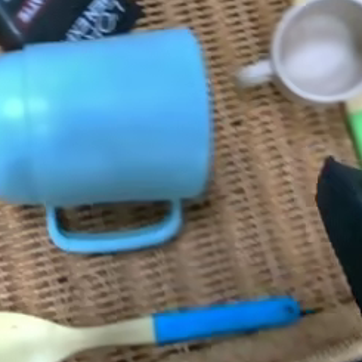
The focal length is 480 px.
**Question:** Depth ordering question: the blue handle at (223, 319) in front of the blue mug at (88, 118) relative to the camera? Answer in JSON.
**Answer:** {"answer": false}

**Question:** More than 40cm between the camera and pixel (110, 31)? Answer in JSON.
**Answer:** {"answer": false}

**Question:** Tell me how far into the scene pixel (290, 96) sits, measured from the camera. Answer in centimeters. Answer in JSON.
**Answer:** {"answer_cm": 27.9}

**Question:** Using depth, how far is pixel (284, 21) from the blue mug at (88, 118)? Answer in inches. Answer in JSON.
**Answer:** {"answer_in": 5.0}

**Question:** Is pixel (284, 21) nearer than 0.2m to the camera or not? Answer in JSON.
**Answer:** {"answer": false}

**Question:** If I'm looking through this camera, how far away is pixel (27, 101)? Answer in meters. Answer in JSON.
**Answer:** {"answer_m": 0.187}

